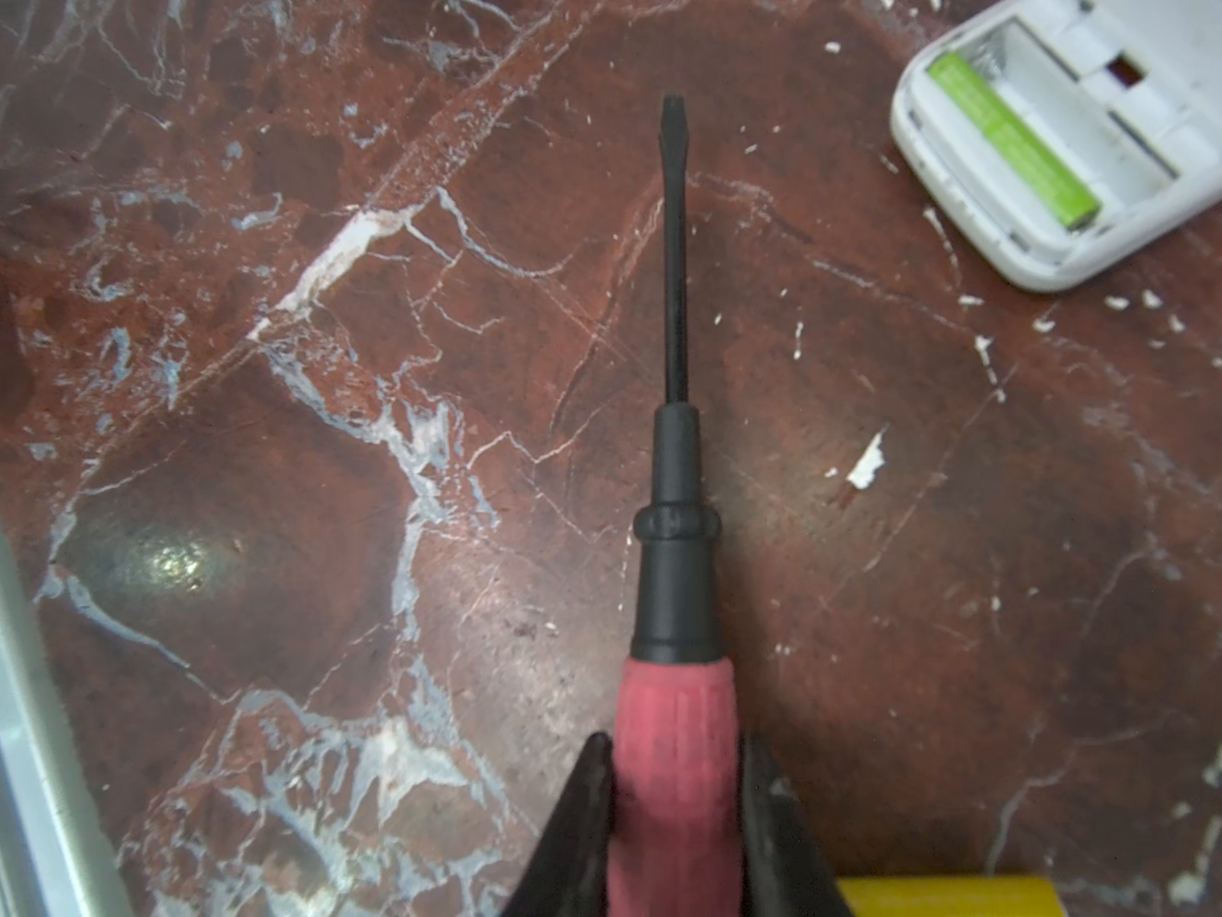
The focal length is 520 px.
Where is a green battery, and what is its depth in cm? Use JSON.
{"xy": [1071, 202], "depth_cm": 9.1}
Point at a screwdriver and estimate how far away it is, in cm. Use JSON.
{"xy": [674, 851], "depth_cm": 7.4}
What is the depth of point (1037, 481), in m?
0.100
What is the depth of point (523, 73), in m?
0.140
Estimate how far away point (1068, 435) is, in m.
0.101
